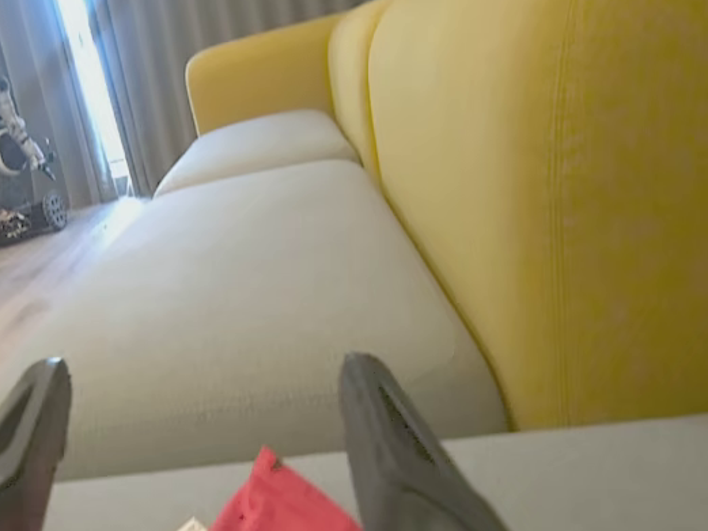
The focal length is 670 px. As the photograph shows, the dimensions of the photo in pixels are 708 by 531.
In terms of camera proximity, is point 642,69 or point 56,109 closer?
point 642,69

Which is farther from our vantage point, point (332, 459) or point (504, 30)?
point (504, 30)

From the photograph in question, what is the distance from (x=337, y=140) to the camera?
1.932 m

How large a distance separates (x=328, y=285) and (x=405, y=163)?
382mm

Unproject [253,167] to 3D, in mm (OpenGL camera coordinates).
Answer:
(-261, 255, -1757)

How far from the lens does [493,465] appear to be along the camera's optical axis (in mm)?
425

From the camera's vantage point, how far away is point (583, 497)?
38.5 cm

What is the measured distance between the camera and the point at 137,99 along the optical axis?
3543 millimetres

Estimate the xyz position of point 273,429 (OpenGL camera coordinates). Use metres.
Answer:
(-0.072, -0.152, -0.610)

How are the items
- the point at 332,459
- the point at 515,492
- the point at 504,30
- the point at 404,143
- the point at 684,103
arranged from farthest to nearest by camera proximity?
the point at 404,143
the point at 504,30
the point at 684,103
the point at 332,459
the point at 515,492

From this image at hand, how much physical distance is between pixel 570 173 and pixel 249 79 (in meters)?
2.419

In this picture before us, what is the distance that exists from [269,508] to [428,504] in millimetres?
297

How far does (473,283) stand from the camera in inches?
28.57

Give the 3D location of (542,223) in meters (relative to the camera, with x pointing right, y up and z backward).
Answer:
(0.138, 0.030, -0.556)

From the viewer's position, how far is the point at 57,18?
336.9cm

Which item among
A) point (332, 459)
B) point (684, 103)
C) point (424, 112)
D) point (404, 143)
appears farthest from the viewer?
point (404, 143)

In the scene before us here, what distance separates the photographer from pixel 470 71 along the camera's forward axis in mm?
669

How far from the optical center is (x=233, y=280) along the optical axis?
86.6 cm

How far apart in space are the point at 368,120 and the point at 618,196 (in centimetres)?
118.1

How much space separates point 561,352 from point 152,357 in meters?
0.384

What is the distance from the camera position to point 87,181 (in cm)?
362.2

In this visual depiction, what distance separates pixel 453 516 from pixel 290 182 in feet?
4.432
